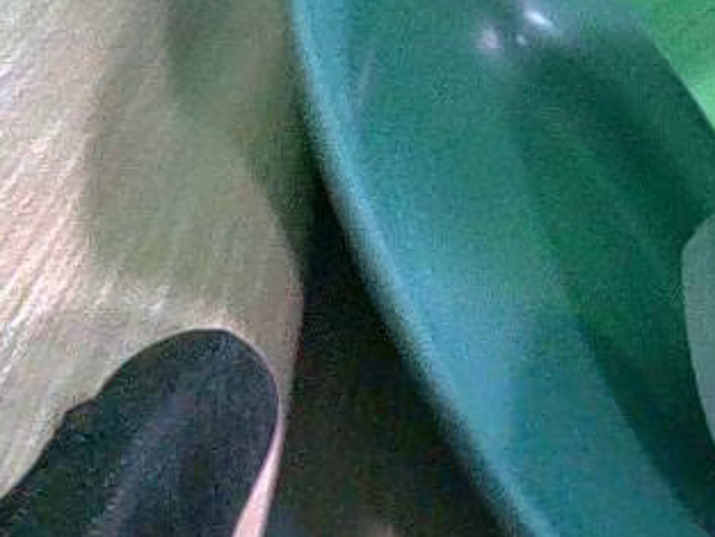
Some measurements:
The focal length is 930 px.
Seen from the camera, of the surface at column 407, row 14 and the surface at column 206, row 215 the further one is the surface at column 407, row 14.
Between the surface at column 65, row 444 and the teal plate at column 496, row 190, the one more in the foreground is the surface at column 65, row 444.
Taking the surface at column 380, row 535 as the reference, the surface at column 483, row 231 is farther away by 0.055 m.
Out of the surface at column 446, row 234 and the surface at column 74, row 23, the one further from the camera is the surface at column 446, row 234.
